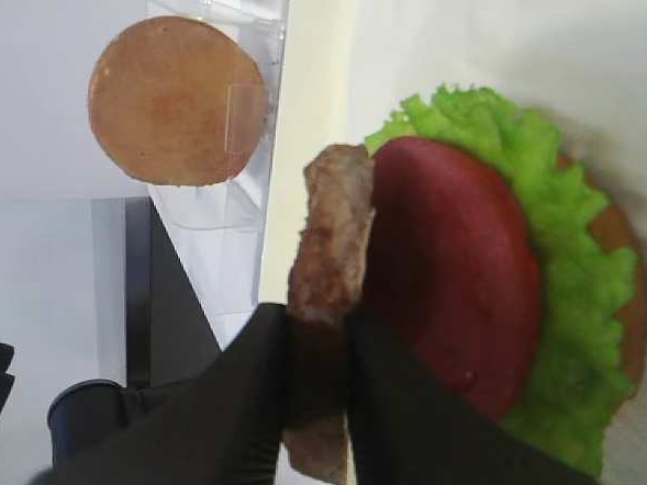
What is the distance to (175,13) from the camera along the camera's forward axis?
0.53m

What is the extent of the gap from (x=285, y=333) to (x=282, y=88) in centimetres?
16.1

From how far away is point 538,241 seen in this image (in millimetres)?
125

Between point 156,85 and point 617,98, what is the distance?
0.23m

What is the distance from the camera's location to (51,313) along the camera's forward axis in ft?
4.03

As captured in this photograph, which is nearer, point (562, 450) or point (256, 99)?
point (562, 450)

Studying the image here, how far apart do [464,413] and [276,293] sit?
8.64 inches

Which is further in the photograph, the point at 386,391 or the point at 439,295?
the point at 439,295

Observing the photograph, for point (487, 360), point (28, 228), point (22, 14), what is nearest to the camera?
point (487, 360)

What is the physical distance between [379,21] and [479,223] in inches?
4.45

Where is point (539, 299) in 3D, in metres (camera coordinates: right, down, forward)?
(0.050, 0.013, 0.126)

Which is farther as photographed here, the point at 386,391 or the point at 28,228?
the point at 28,228

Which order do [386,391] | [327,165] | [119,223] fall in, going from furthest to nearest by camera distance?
[119,223] → [327,165] → [386,391]

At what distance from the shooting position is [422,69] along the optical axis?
0.19 metres

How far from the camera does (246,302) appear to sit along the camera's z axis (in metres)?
0.38

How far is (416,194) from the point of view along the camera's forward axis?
0.477ft

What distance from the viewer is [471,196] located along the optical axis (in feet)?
0.43

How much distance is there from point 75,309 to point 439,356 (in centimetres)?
126.6

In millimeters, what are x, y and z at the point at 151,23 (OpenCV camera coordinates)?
(-90, -115, 279)

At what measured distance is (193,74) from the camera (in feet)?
0.96

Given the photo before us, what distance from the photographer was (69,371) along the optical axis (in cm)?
132.1

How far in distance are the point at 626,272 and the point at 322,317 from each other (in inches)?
2.42

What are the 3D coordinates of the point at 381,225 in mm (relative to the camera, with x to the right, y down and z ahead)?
(18, -5, 161)
